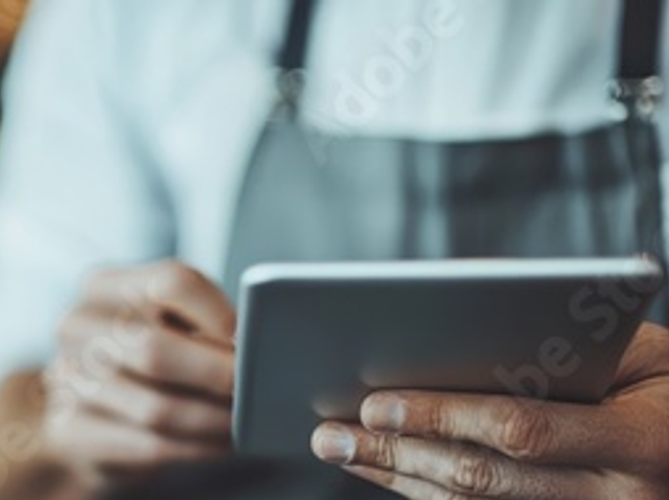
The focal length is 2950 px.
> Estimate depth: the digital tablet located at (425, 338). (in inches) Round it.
The camera is 55 inches from the digital tablet located at (425, 338).
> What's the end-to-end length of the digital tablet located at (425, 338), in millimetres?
Around 195 millimetres, longest side.
